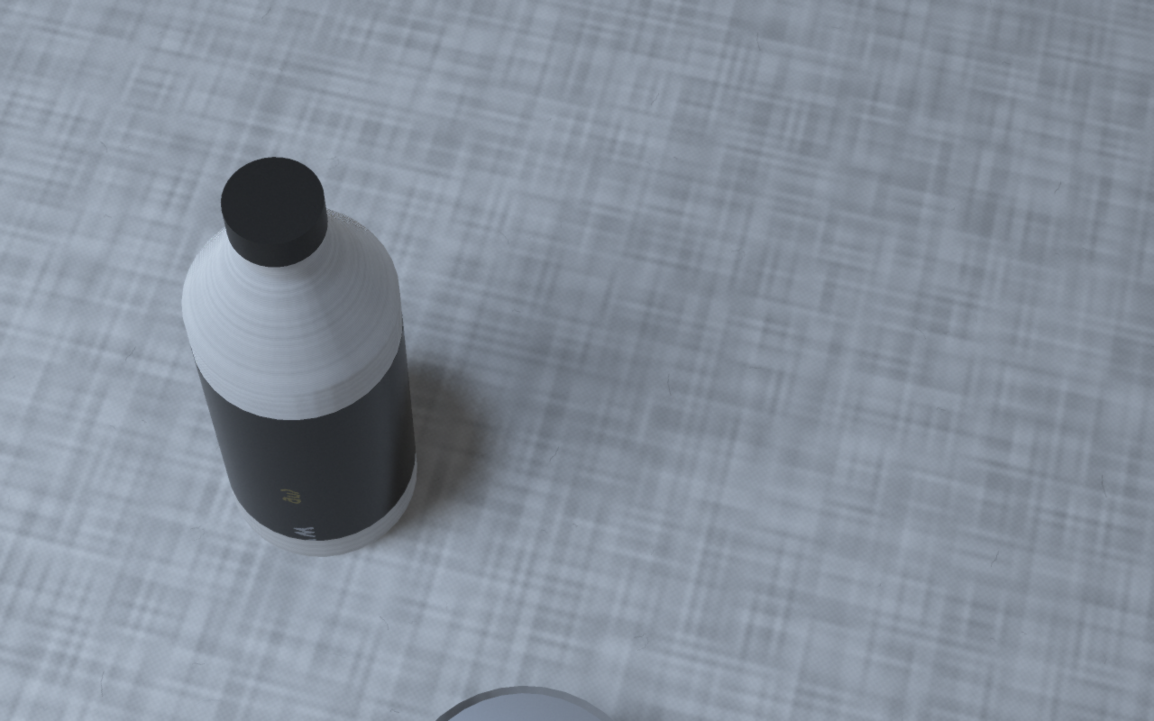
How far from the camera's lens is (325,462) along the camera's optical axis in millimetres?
695

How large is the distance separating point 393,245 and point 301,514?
0.455 feet

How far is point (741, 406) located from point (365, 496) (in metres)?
0.15

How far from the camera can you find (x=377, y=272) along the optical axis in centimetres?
65.6

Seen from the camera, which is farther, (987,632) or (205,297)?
(987,632)

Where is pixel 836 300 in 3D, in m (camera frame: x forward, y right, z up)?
(0.818, 0.100, 0.023)

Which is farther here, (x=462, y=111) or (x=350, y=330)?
(x=462, y=111)

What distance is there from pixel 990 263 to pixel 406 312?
229 mm

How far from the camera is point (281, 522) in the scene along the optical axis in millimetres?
739

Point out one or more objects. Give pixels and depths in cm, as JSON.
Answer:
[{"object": "bottle", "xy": [303, 363], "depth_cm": 64.3}]

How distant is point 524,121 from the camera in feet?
2.80

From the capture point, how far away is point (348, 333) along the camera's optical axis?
2.118ft

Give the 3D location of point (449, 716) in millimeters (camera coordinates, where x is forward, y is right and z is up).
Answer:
(701, -42, -118)

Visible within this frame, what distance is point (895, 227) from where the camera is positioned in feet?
2.74

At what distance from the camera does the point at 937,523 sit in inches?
30.51

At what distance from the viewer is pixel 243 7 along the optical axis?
0.88 m

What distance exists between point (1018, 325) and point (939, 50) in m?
0.13

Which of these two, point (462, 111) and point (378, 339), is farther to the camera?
point (462, 111)
